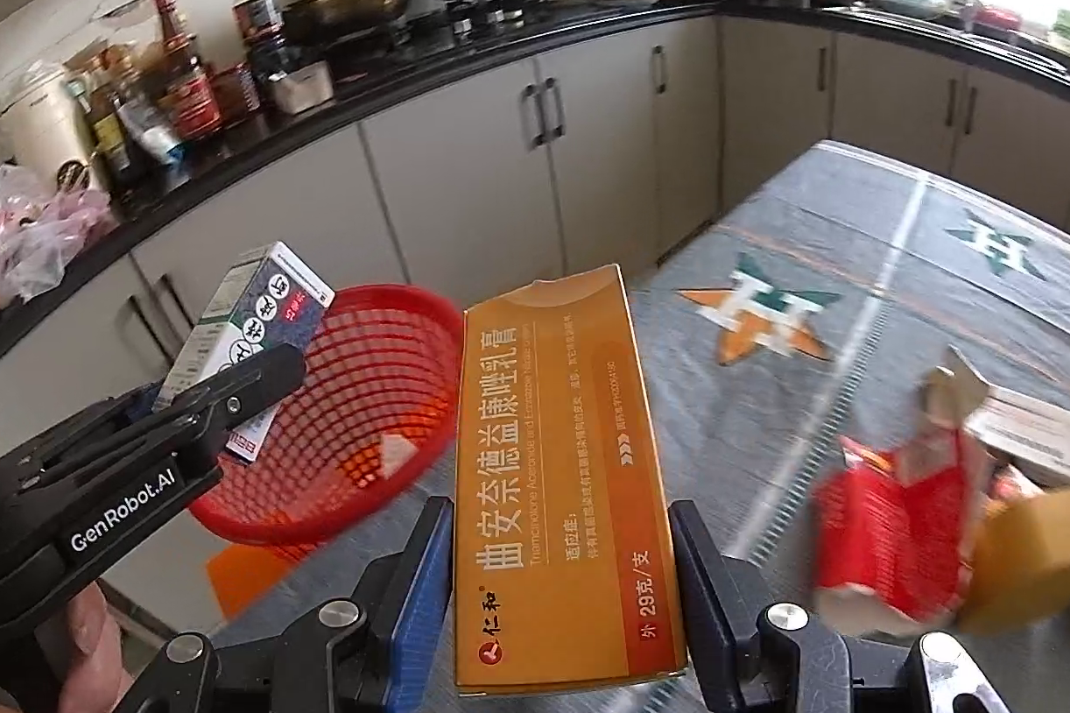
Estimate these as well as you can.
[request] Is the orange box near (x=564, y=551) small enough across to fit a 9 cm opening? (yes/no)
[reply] Yes
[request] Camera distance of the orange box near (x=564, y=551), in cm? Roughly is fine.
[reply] 10 cm
